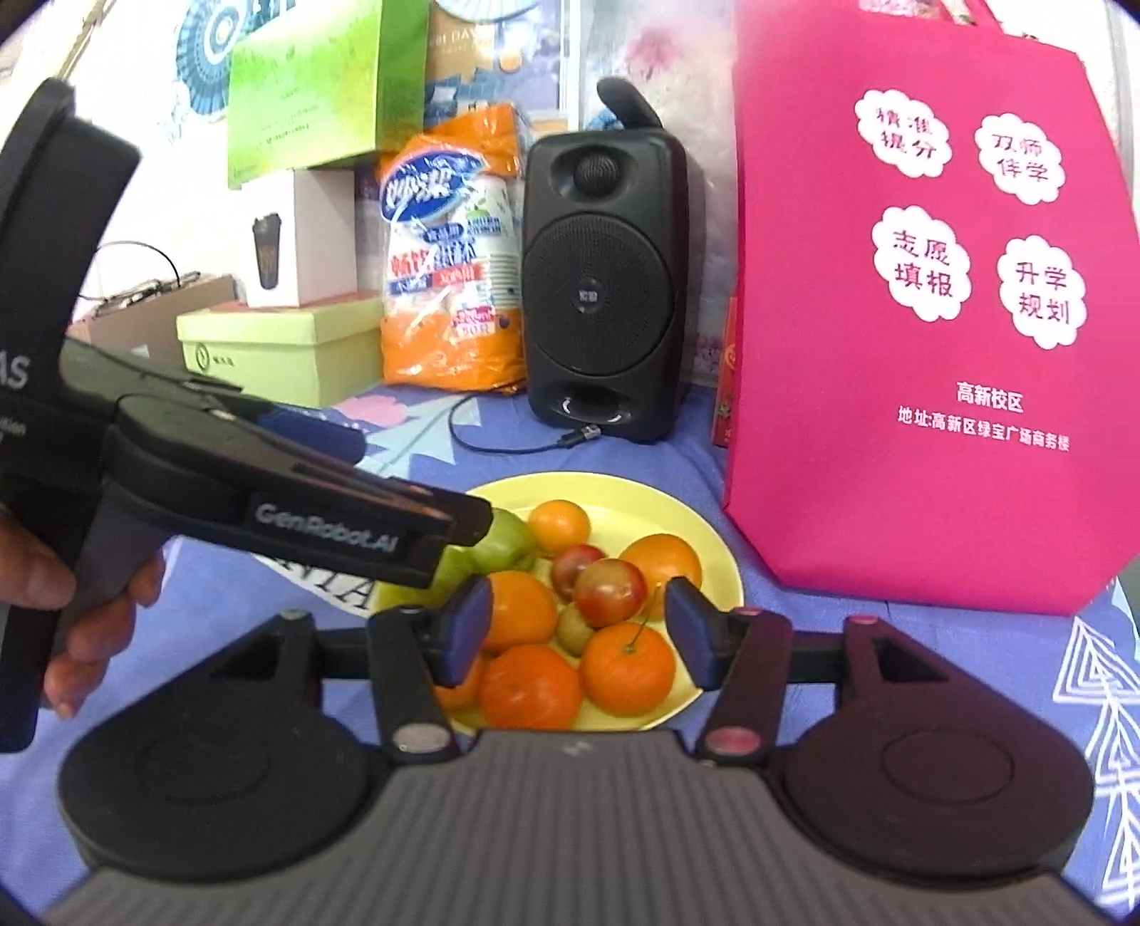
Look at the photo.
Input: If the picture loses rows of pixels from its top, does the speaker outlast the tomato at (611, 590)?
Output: no
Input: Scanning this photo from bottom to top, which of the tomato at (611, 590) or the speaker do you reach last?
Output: the speaker
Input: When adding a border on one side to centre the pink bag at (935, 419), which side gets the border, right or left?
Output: right
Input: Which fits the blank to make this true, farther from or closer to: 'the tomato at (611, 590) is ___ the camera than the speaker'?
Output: closer to
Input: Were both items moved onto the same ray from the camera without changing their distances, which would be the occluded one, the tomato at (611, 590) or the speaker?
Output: the speaker
